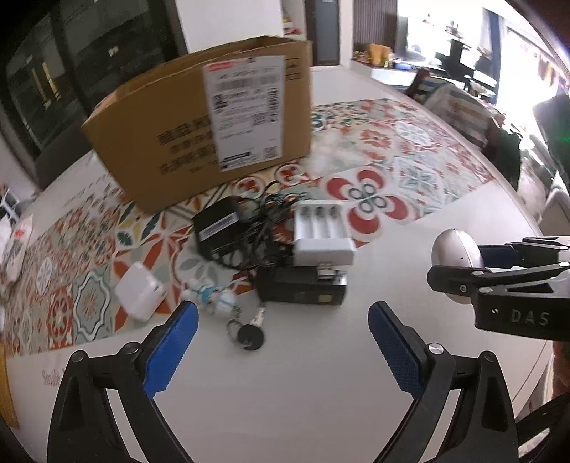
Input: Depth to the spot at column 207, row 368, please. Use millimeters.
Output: ~155 millimeters
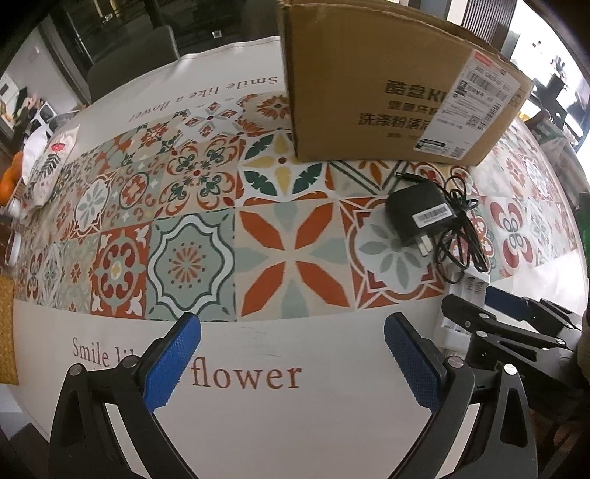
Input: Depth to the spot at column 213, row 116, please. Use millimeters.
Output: ~252 millimeters
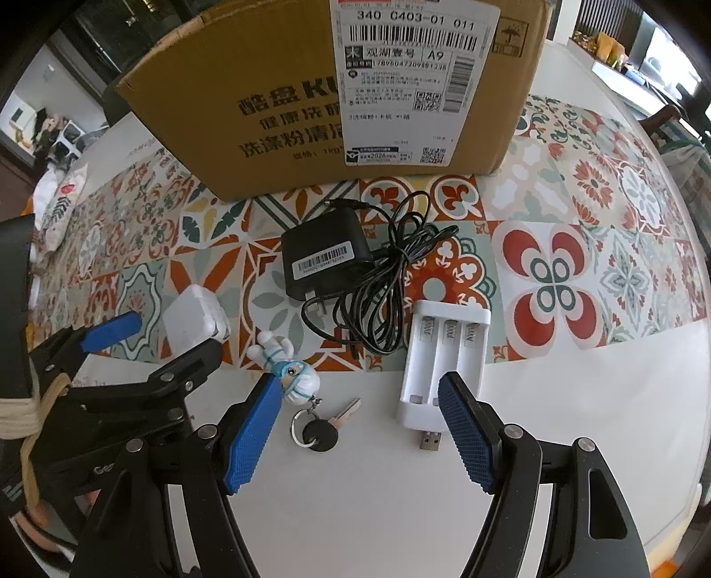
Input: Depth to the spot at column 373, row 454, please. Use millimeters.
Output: ~155 millimeters
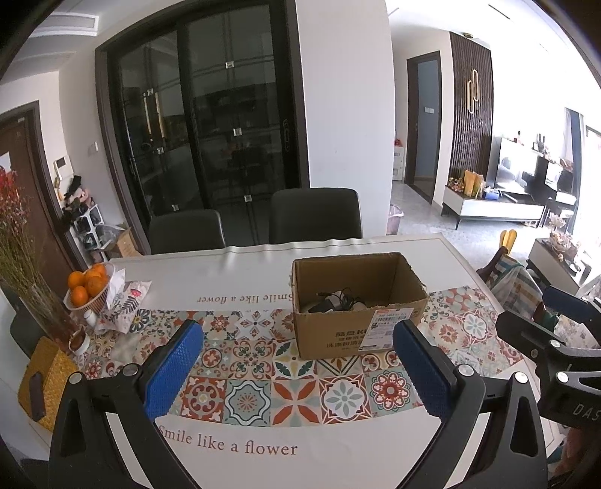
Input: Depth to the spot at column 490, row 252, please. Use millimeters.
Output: ~1807 millimeters
